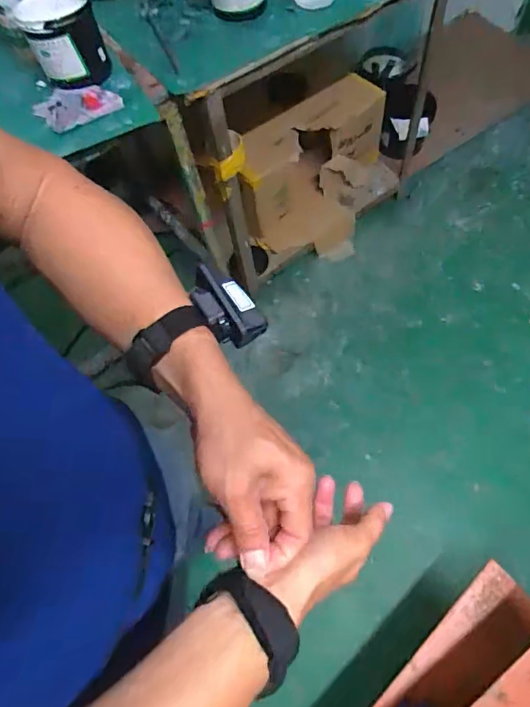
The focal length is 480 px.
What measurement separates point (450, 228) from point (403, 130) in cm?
41.2

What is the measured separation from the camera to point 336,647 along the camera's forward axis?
122.6 cm

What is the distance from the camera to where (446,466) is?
4.295 feet

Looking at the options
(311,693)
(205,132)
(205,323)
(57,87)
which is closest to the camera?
(205,323)

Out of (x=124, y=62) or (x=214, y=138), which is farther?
(x=214, y=138)

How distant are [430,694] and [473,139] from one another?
191.4cm

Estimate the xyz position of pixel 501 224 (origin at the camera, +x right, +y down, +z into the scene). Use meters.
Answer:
(0.870, -0.480, 1.644)

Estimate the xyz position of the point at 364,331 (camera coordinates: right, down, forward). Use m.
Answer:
(0.335, -0.084, 1.564)

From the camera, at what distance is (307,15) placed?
937 mm

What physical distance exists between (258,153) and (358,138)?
1.234ft

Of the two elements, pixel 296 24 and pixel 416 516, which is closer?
pixel 296 24

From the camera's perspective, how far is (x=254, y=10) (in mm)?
920

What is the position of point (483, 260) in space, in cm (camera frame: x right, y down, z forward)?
(76.9, -33.3, 158.9)

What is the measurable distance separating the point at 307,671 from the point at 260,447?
1.129 meters

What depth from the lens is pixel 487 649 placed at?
86.3 cm

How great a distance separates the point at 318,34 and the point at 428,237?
3.047 ft

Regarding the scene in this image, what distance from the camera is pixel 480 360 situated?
1.469 metres

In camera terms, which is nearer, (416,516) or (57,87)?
(57,87)

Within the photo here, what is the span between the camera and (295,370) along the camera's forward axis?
4.981 ft

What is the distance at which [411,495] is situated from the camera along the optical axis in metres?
1.291

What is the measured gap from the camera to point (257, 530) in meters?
0.327

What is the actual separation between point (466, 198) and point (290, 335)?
0.888 m

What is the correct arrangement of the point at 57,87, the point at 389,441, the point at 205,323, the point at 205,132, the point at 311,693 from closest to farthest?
the point at 205,323 < the point at 57,87 < the point at 205,132 < the point at 311,693 < the point at 389,441
